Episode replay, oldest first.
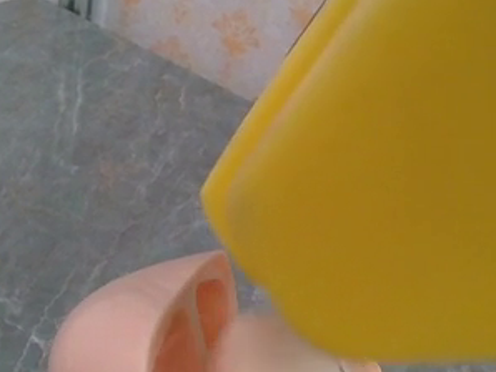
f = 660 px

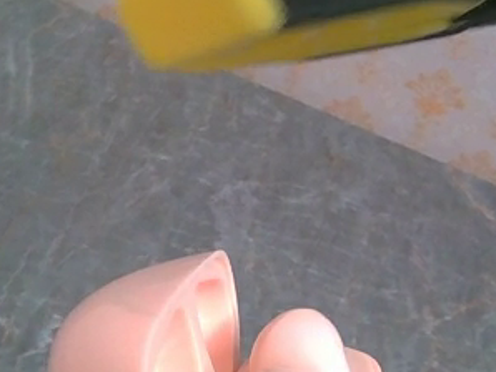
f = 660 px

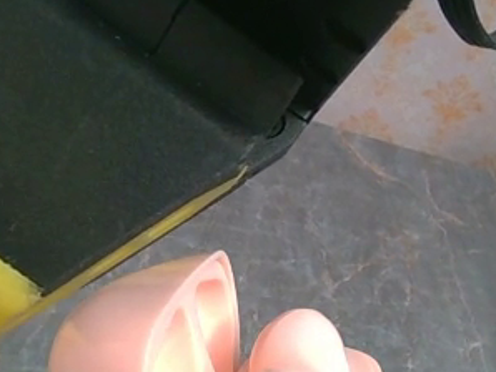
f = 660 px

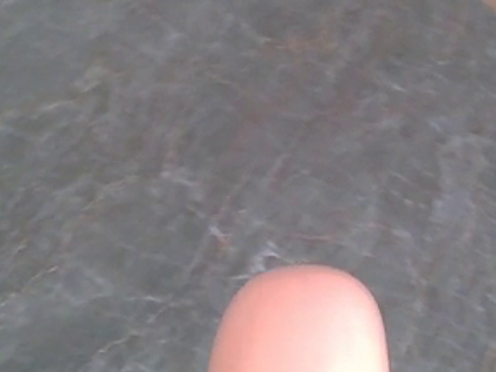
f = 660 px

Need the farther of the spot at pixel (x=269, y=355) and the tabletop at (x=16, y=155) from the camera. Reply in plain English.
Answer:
Between the spot at pixel (x=269, y=355) and the tabletop at (x=16, y=155), the object deeper in the scene is the tabletop at (x=16, y=155).
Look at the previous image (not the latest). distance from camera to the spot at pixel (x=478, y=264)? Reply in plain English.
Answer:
The range from the camera to the spot at pixel (x=478, y=264) is 500 millimeters.
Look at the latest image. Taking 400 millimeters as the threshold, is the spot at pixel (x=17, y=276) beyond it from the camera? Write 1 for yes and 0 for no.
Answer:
0
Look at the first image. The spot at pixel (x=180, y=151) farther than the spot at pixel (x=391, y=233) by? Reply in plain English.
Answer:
The front-to-back separation from the spot at pixel (x=391, y=233) back to the spot at pixel (x=180, y=151) is 516 millimeters.
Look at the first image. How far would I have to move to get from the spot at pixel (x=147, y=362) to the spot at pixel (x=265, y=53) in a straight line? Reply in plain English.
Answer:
The straight-line distance between the spot at pixel (x=147, y=362) and the spot at pixel (x=265, y=53) is 667 millimeters.
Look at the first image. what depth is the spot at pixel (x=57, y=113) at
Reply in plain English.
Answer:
The range from the camera to the spot at pixel (x=57, y=113) is 561 millimeters.
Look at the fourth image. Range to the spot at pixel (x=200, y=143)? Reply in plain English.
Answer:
The camera is separated from the spot at pixel (x=200, y=143) by 397 millimeters.
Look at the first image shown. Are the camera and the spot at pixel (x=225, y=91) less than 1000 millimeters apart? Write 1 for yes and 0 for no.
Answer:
1
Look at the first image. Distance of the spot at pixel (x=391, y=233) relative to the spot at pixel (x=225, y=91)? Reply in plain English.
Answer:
A string stretched from the spot at pixel (x=225, y=91) to the spot at pixel (x=391, y=233) would measure 637 millimeters.
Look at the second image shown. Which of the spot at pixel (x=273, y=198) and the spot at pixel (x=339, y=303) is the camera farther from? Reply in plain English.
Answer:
Seen from the camera, of the spot at pixel (x=273, y=198) and the spot at pixel (x=339, y=303) the further one is the spot at pixel (x=273, y=198).
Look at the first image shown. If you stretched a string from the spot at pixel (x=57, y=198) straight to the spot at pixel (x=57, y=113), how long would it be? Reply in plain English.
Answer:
Between the spot at pixel (x=57, y=198) and the spot at pixel (x=57, y=113), the distance is 117 millimeters.
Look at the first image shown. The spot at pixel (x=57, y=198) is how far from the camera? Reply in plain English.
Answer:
The depth of the spot at pixel (x=57, y=198) is 470 millimeters.
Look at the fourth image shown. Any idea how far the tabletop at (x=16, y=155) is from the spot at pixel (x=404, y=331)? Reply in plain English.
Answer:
The distance separating the tabletop at (x=16, y=155) and the spot at pixel (x=404, y=331) is roughly 232 millimeters.
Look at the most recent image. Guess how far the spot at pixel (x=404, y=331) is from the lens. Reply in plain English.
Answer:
The spot at pixel (x=404, y=331) sits 350 millimeters from the camera.
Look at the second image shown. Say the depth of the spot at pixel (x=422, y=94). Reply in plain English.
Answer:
Measured from the camera, the spot at pixel (x=422, y=94) is 639 millimeters away.
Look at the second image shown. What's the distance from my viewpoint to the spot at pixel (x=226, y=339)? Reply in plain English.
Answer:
The spot at pixel (x=226, y=339) lies at roughly 88 millimeters from the camera.
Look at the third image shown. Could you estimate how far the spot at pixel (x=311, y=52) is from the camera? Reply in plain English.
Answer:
Looking through the camera, the spot at pixel (x=311, y=52) is about 96 millimeters away.
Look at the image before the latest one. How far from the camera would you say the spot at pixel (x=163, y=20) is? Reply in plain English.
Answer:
Seen from the camera, the spot at pixel (x=163, y=20) lies at a depth of 92 millimeters.
